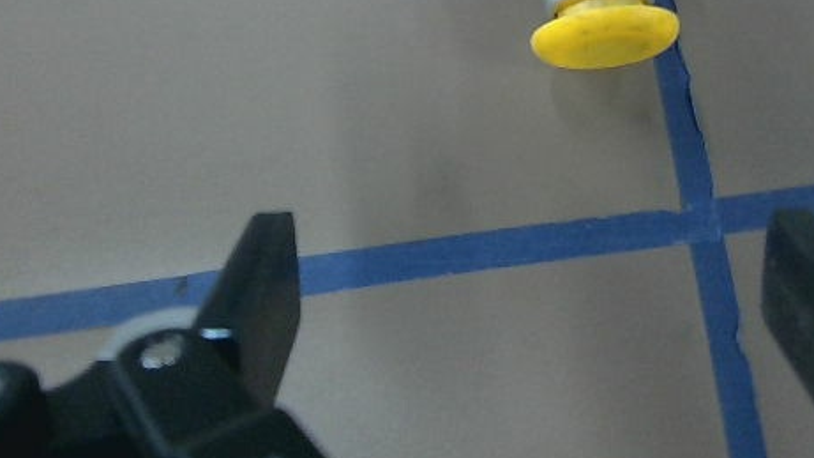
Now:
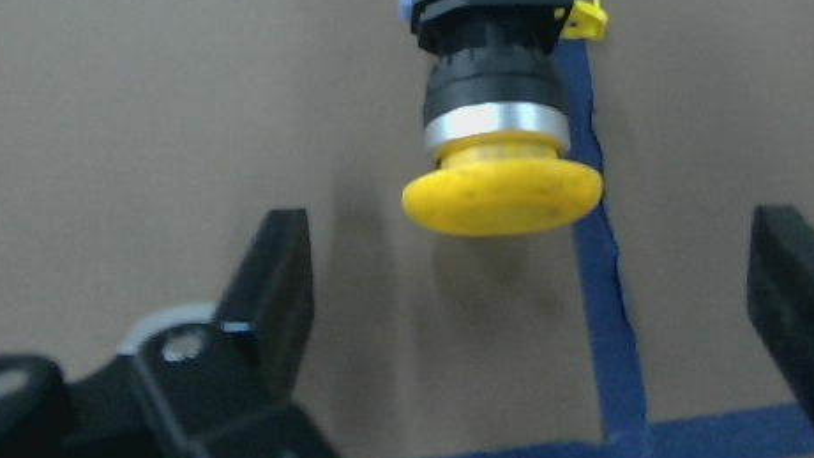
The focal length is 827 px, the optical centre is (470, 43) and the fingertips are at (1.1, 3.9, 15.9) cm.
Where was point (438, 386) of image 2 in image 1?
[556, 174]
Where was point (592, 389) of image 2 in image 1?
[672, 175]
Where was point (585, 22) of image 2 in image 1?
out of view
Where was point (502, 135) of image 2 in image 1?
out of view
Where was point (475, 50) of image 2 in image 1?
out of view
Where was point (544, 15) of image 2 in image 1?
out of view
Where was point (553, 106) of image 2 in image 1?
out of view
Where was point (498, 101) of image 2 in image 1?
out of view
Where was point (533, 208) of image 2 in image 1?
[630, 43]
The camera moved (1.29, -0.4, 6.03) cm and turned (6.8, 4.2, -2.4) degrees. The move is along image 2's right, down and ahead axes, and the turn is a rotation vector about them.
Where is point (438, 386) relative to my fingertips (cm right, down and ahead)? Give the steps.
Match in image 1: (556, 174)
Lens distortion: small
Without the rotation = (556, 174) rotated by (-6.8, -4.2, 2.4) degrees = (489, 278)
Shift in y = 278 − 386 = -108 px
Pixels from centre = 278 − 43 = 235 px
Depth = (focal length × move down − pixels from centre × move ahead) / shift = (827 × (-0.4) − 235 × 6.03) / (-108) = (-330.8 − 1417.05) / (-108) = -1747.85 / (-108) = 16.2 cm
Right of the camera = (x − centre x) × depth / focal length = (438 − 470) × 16.2 / 827 = -0.6 cm
Down from the camera = (y − centre y) × depth / focal length = (386 − 43) × 16.2 / 827 = 6.7 cm
Offset = (right, down, depth) − fingertips = (-0.6, 6.7, 16.2) − (1.1, 3.9, 15.9) = (-1.7, 2.8, 0.3) cm
Between the fingers? no
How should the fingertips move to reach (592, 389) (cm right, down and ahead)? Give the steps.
Match in image 1: (672, 175)
Lens distortion: small
Without the rotation = (672, 175) rotated by (-6.8, -4.2, 2.4) degrees = (605, 283)
Shift in y = 283 − 389 = -106 px
Pixels from centre = 283 − 43 = 240 px
Depth = (focal length × move down − pixels from centre × move ahead) / shift = (827 × (-0.4) − 240 × 6.03) / (-106) = (-330.8 − 1447.2) / (-106) = -1778 / (-106) = 16.8 cm
Right of the camera = (x − centre x) × depth / focal length = (592 − 470) × 16.8 / 827 = 2.5 cm
Down from the camera = (y − centre y) × depth / focal length = (389 − 43) × 16.8 / 827 = 7.0 cm
Offset = (right, down, depth) − fingertips = (2.5, 7.0, 16.8) − (1.1, 3.9, 15.9) = (1.4, 3.1, 0.9) cm
Between the fingers? no
